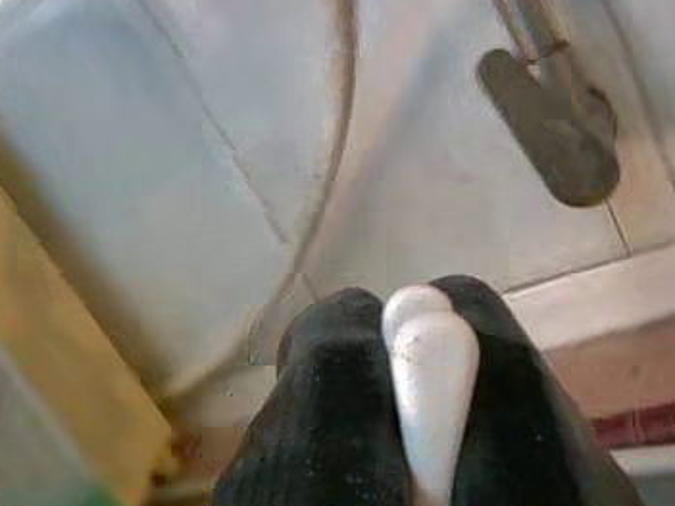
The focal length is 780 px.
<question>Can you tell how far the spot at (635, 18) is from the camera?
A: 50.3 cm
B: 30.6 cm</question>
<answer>B</answer>
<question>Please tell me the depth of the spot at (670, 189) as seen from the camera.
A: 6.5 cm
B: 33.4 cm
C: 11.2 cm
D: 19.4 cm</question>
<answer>B</answer>
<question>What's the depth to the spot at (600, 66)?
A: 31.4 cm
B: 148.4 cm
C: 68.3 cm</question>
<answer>A</answer>
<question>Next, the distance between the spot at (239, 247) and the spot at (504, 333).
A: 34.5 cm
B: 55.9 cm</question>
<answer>A</answer>
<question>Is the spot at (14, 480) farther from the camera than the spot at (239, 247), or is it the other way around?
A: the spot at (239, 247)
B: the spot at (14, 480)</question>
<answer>A</answer>
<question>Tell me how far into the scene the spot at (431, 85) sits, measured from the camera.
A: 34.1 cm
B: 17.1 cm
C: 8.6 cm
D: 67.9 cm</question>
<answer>A</answer>
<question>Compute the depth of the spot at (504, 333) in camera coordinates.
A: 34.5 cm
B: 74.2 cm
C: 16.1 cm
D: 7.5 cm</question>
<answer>D</answer>
